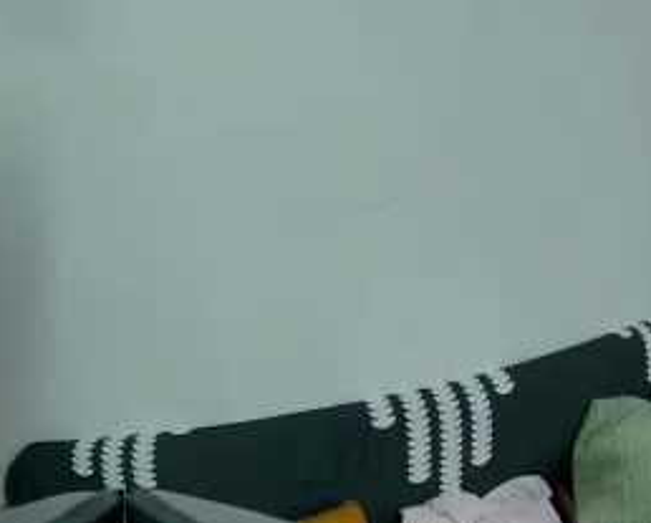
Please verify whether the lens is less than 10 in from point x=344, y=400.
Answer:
No.
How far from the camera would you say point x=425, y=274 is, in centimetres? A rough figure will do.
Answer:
Roughly 78 cm.
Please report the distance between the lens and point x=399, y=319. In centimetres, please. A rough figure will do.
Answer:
Roughly 79 cm.
